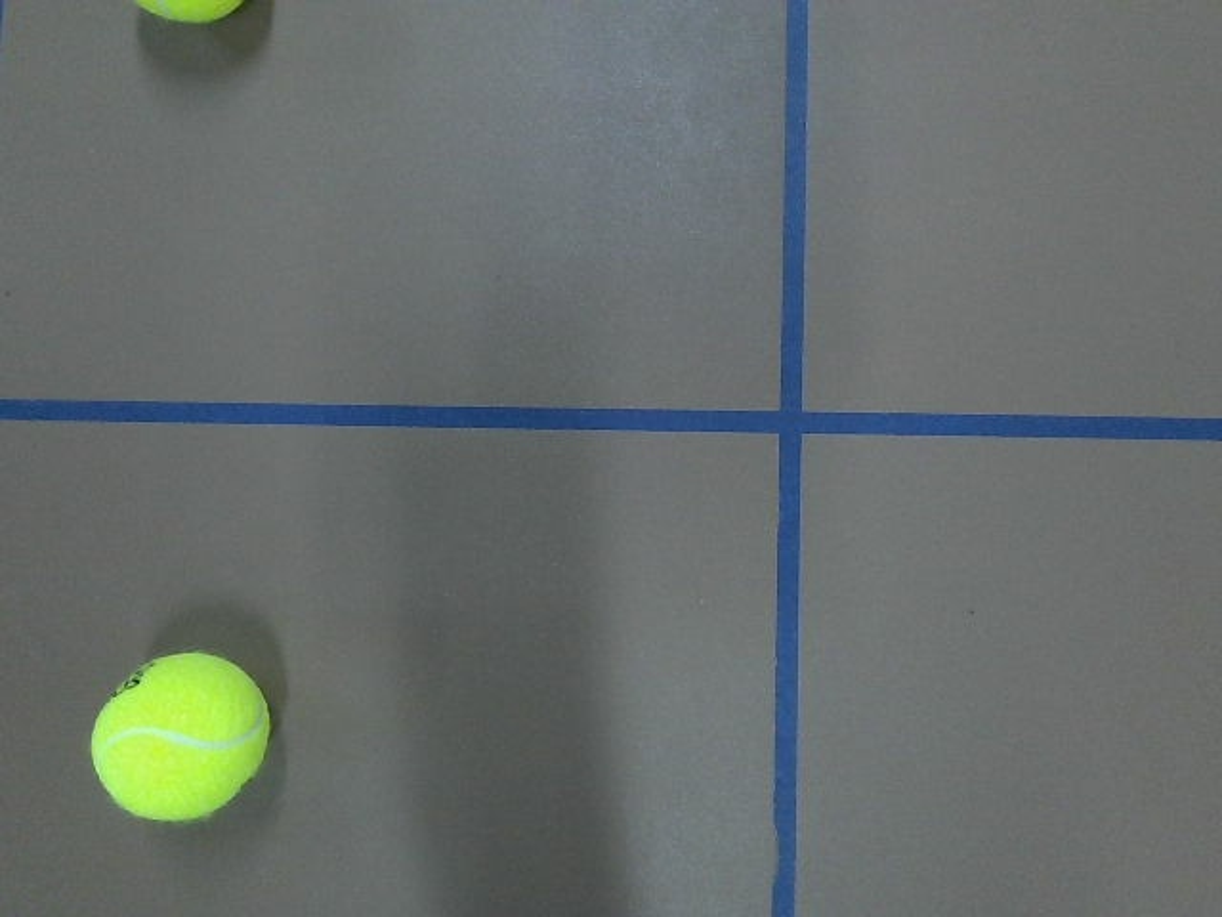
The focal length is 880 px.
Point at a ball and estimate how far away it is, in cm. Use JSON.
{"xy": [184, 726], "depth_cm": 35.2}
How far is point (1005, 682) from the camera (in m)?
0.40
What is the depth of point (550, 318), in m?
0.42
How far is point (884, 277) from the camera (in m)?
0.41
